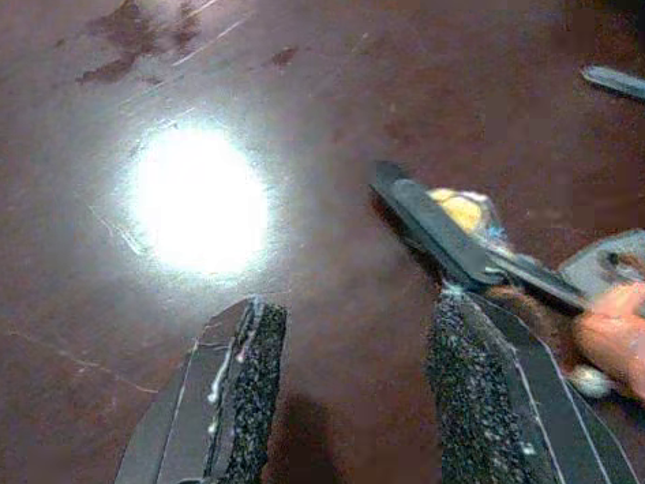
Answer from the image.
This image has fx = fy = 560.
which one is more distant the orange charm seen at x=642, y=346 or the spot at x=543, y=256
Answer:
The spot at x=543, y=256 is further.
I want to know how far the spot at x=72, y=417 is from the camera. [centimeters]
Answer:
The spot at x=72, y=417 sits about 13cm away.
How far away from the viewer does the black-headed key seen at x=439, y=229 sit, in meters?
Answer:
Estimated at 0.14m.
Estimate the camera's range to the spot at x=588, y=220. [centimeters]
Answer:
The depth is 15cm.
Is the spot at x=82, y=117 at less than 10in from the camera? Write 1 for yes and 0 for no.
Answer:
1
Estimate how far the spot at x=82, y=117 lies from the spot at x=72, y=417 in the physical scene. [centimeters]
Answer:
~9cm
